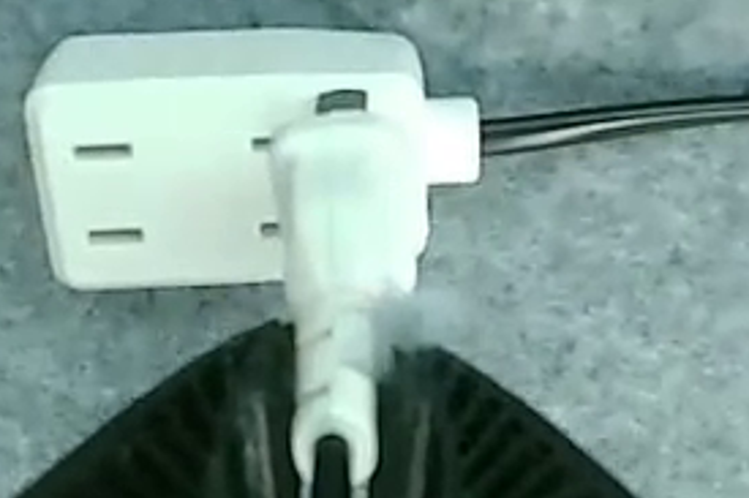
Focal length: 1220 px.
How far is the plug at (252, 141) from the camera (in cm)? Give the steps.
Actual span ≈ 3.3 cm
Endpoints: (248, 30), (258, 280)
Span in the image = sqrt((258 - 248)^2 + (280 - 30)^2) = 250 px
Depth = focal length * actual span / span in the image = 1220 * 3.3 / 250 = 16.1 cm
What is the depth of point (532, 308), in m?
0.183
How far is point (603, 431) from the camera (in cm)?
19.2
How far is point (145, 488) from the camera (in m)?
0.102
